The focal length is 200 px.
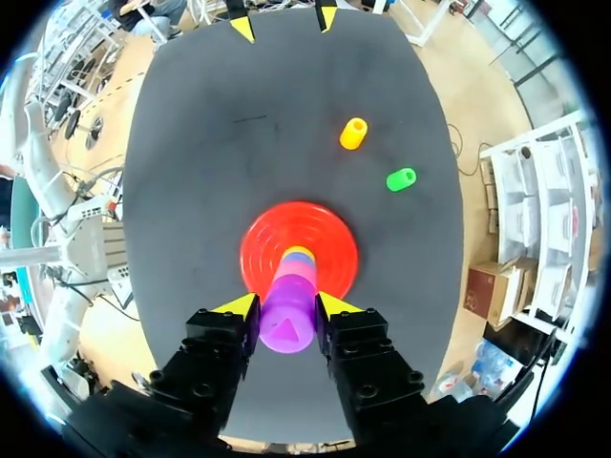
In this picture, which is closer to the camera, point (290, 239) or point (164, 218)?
point (290, 239)

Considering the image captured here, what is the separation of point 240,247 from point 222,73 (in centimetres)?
33.6

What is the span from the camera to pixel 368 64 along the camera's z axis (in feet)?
0.904

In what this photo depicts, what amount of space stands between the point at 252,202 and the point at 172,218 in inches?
6.11

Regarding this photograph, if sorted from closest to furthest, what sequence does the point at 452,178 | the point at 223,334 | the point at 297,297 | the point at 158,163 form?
the point at 223,334 → the point at 297,297 → the point at 452,178 → the point at 158,163

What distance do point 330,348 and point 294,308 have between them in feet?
0.111

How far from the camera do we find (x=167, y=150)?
0.309 m

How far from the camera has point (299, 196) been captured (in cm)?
29.2

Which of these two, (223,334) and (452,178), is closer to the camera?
(223,334)

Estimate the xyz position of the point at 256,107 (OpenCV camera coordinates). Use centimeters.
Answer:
(-6.4, -19.4, 29.5)

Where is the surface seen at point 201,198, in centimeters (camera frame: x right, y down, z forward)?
(-15.1, -4.0, 30.5)

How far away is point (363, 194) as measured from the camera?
28.5 centimetres

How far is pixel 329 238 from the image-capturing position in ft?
0.878

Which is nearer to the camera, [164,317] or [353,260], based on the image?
[353,260]

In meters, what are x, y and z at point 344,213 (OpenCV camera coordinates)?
(0.072, -0.014, 0.288)

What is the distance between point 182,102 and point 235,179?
21.8 centimetres

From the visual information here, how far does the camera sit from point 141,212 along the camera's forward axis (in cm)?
31.8

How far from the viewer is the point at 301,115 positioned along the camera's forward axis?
289 millimetres

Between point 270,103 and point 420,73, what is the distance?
317mm

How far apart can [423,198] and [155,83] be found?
623mm

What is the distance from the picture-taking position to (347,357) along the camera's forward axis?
0.063 m

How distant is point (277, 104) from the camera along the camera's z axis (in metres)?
0.292

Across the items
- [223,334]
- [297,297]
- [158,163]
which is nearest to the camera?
[223,334]
